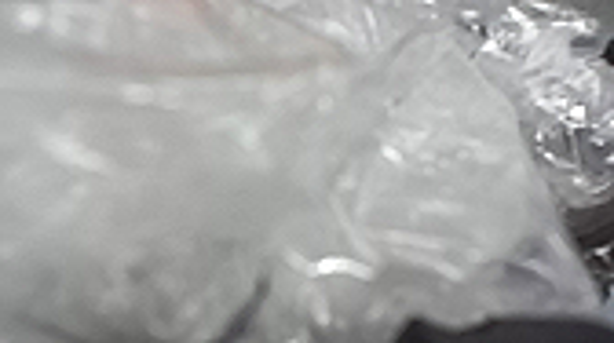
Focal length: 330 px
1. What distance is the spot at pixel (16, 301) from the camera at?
13.1 cm.
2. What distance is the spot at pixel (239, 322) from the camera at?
13.3 cm.
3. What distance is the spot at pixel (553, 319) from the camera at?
8.8 cm.
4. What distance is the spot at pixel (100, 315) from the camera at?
12.8 cm.
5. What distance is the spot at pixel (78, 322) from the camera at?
12.6 cm.
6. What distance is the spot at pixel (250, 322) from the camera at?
13.4 cm.
